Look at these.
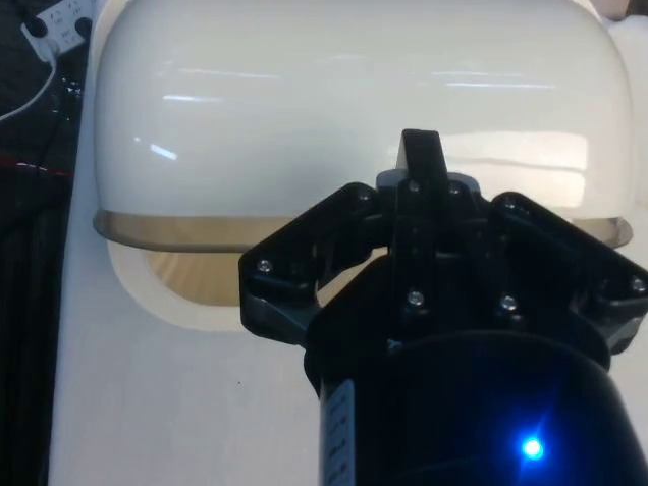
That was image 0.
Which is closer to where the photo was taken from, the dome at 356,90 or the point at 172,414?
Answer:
the dome at 356,90
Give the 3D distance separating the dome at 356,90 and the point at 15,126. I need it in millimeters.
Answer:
1203 mm
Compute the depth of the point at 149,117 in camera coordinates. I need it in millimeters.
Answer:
313 mm
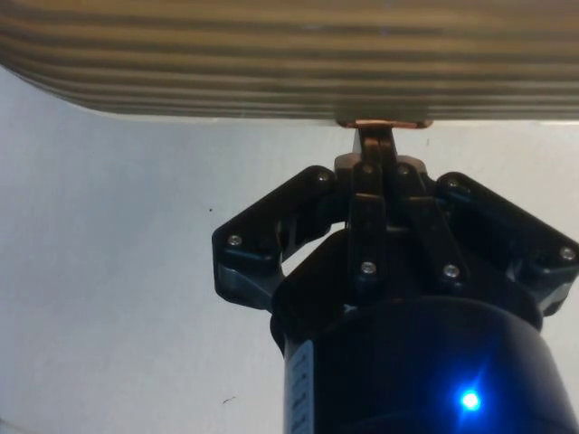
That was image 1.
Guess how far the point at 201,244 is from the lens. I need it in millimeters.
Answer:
464 mm
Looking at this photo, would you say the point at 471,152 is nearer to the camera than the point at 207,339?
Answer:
yep
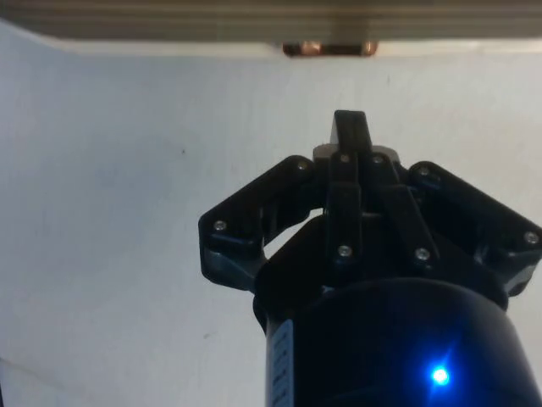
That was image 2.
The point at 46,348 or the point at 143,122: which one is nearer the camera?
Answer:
the point at 143,122
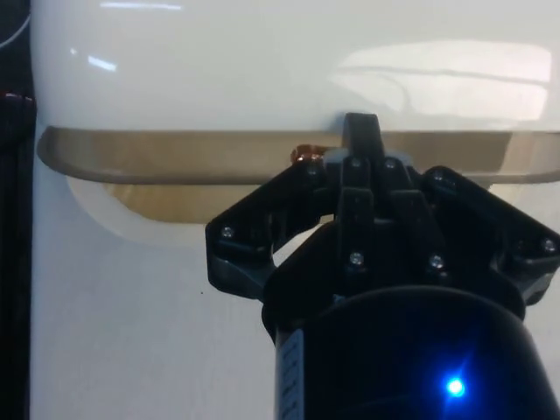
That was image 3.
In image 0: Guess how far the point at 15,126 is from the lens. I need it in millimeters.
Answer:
1308 mm
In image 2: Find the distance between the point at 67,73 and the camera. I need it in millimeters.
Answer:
405 mm
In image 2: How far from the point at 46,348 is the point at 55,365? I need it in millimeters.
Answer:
26 mm
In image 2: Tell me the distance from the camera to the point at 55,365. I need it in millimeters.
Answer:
581 mm
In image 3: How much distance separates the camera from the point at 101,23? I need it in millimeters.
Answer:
244 mm
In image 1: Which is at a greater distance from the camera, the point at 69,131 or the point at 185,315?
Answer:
the point at 185,315
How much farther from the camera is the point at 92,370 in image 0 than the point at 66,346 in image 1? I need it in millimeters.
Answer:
120 mm
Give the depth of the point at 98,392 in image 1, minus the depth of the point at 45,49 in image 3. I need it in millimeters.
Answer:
294 mm
